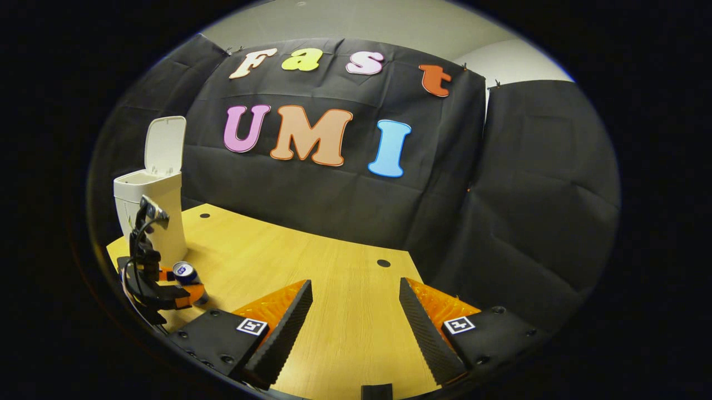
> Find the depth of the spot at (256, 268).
roughly 50.0 centimeters
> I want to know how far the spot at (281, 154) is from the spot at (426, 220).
roughly 76.1 centimeters
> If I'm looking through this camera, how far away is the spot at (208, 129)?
roughly 62.4 centimeters
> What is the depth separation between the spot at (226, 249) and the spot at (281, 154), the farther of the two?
roughly 21.2 centimeters
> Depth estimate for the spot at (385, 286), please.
roughly 56.2 centimeters
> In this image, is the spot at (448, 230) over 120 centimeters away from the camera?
no
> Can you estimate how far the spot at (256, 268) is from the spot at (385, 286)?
roughly 42.3 centimeters
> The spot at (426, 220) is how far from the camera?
roughly 82.8 centimeters
